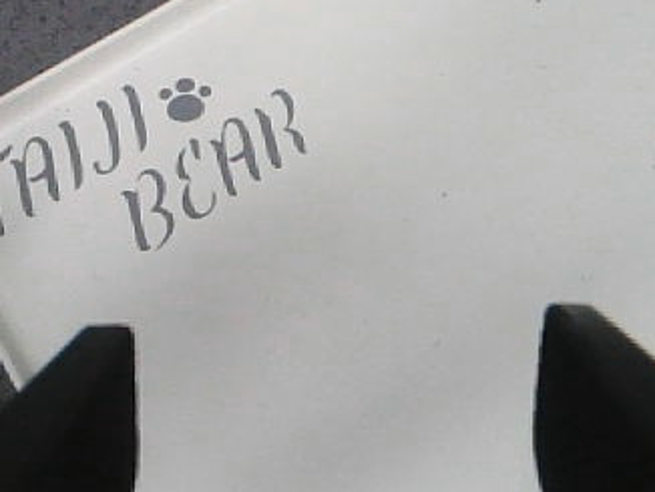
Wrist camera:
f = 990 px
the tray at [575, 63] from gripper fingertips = 32 cm
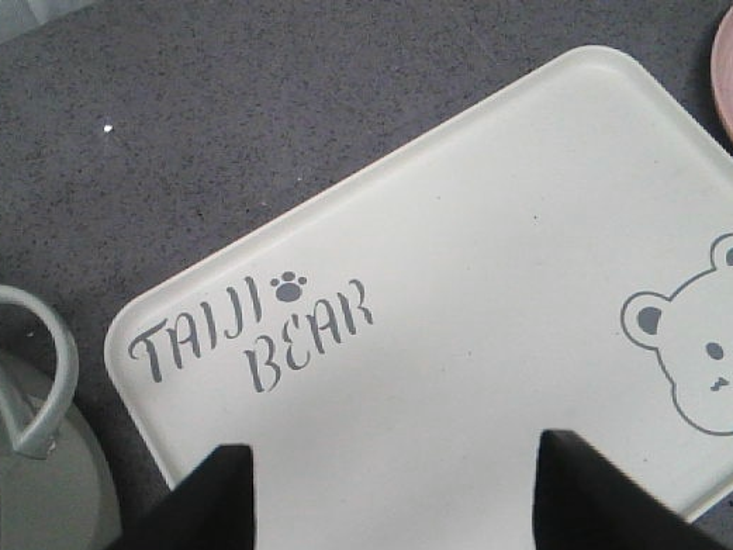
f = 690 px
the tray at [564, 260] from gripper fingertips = 32 cm
